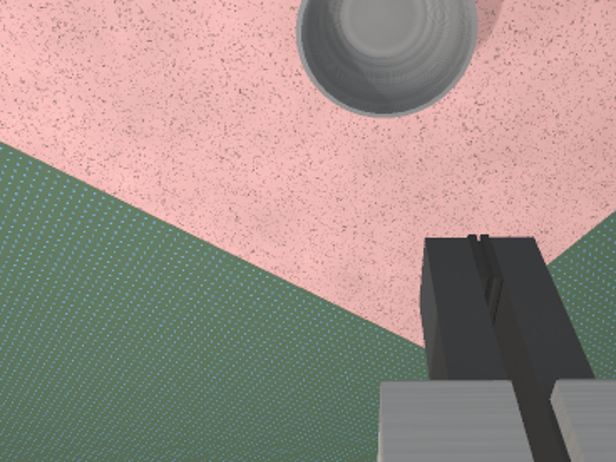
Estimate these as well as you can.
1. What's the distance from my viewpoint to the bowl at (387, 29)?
approximately 0.309 m
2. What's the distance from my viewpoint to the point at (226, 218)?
approximately 0.418 m
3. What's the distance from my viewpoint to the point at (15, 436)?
approximately 2.487 m
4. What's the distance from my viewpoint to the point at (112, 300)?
approximately 1.907 m
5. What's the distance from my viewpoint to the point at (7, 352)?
approximately 2.119 m
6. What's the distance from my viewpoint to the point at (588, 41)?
approximately 0.307 m
